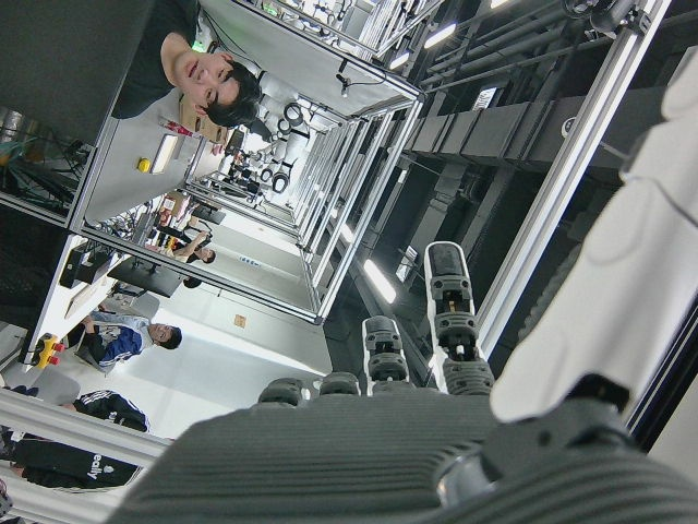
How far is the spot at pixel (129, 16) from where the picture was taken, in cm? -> Looks like 68.0 centimetres.
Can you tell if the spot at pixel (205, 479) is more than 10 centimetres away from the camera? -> No.
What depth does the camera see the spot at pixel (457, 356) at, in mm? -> The camera is 192 millimetres from the spot at pixel (457, 356).
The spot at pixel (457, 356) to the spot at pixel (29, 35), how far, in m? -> My estimate is 0.758 metres.
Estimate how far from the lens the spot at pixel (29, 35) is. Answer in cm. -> The spot at pixel (29, 35) sits about 67.5 centimetres away.
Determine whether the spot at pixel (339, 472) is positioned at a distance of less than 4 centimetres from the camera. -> No.
